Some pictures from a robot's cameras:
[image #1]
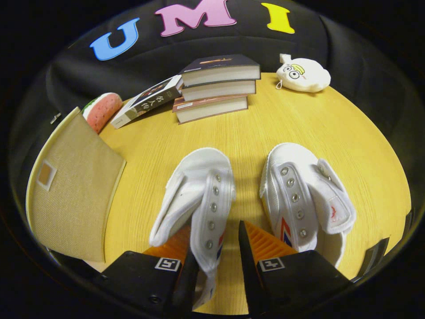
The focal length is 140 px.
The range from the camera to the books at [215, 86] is 27 cm.
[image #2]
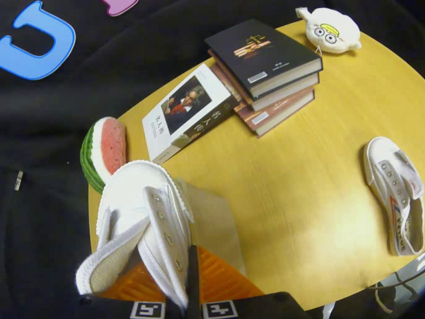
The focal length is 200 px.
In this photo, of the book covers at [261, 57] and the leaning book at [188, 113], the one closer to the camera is the book covers.
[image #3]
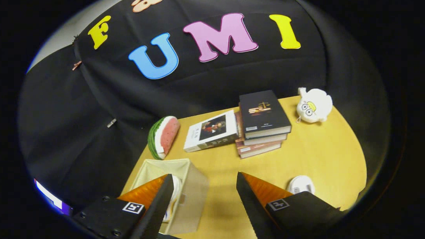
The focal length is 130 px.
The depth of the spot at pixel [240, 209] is 29 cm.
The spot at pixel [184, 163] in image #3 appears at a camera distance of 32 cm.
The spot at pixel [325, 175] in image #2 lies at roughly 34 cm from the camera.
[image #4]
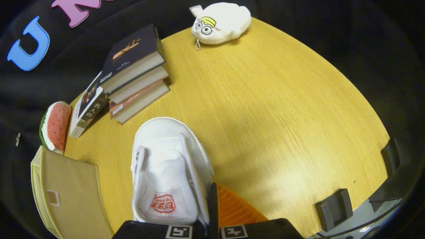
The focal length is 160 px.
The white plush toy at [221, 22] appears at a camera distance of 33 cm.
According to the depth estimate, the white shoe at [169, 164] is 14 cm from the camera.
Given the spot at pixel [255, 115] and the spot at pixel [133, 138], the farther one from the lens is the spot at pixel [133, 138].
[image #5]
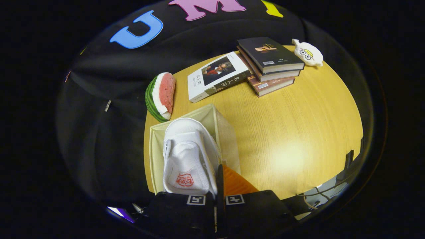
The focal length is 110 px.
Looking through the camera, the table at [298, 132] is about 27 cm away.
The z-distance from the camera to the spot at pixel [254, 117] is 34 cm.
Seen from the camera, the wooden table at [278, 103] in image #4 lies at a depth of 27 cm.
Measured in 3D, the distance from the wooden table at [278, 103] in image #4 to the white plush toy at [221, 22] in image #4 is 28 cm.
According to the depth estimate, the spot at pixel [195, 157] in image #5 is 13 cm from the camera.
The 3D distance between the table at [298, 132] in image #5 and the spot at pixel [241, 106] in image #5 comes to 22 cm.
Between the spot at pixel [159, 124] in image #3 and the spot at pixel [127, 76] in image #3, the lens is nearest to the spot at pixel [159, 124] in image #3.
